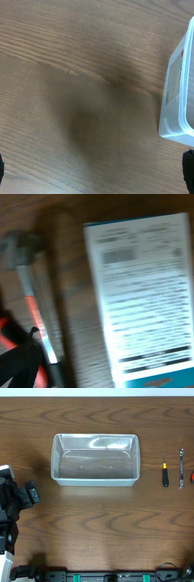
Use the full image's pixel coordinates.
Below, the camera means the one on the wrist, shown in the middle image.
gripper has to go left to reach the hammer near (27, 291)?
Yes
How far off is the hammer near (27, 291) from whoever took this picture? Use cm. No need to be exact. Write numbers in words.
Twelve centimetres
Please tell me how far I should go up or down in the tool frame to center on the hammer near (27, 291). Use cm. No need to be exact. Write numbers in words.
Up two centimetres
